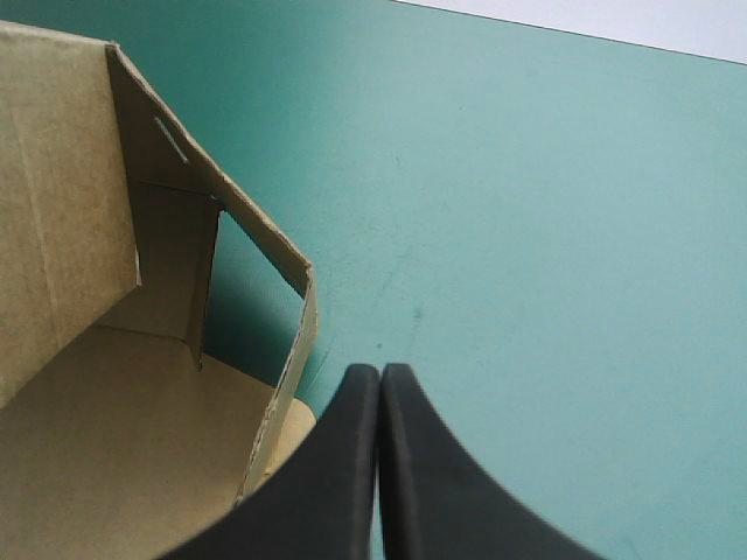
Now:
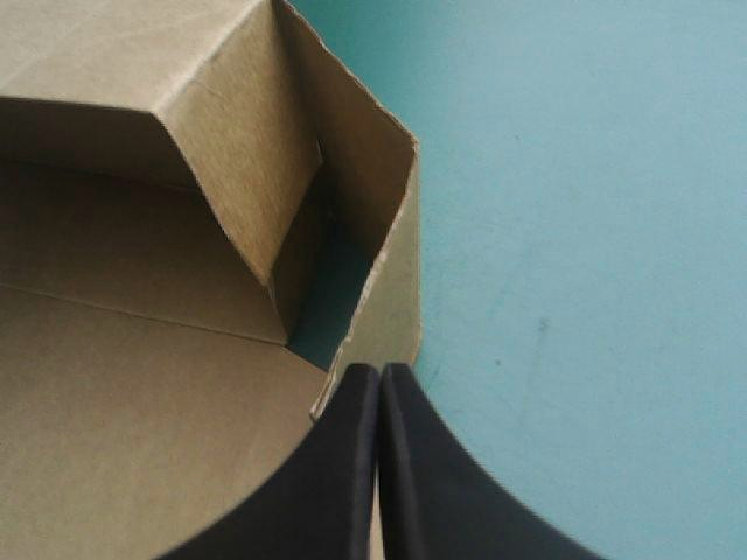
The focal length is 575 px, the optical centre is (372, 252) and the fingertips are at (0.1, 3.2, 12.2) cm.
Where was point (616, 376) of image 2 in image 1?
[476, 352]
